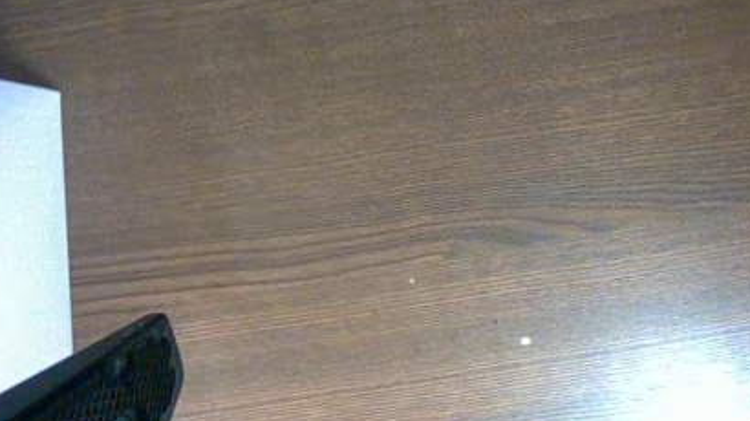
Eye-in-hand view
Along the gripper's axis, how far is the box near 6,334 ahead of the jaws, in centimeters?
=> 15.8 cm in the pointing direction.
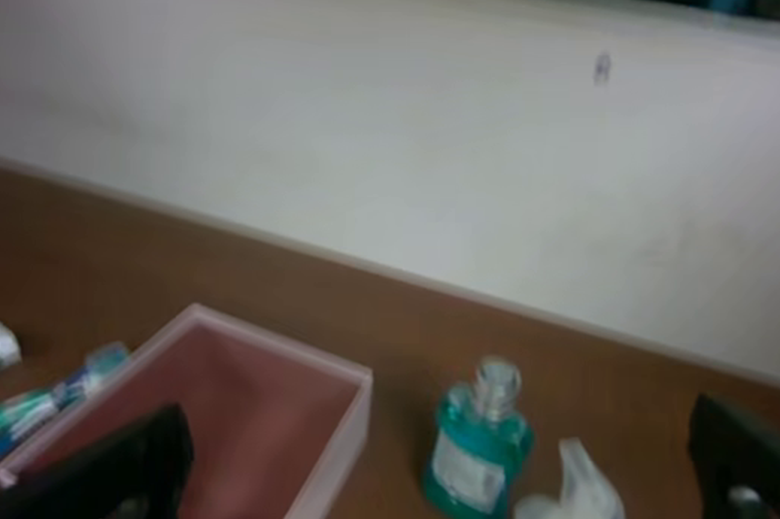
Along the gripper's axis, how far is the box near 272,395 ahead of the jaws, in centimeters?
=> 31.7 cm in the pointing direction.
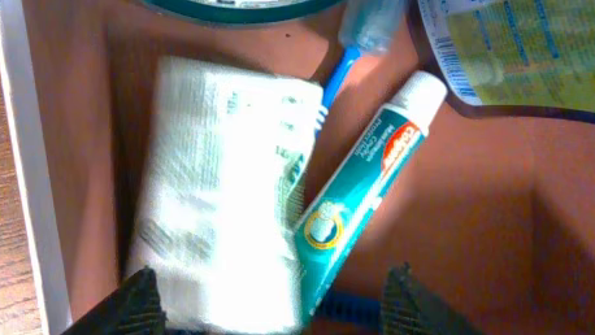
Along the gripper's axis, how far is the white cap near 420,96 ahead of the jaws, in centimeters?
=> 9.0 cm in the pointing direction.
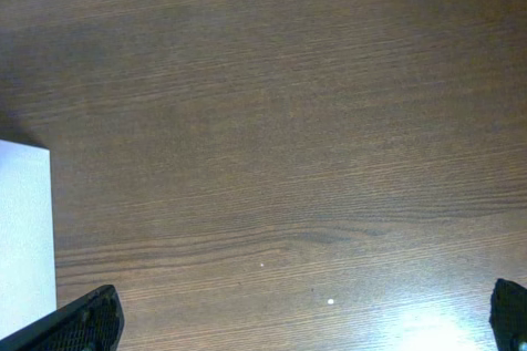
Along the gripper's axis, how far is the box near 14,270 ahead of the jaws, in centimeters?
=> 16.9 cm in the pointing direction.
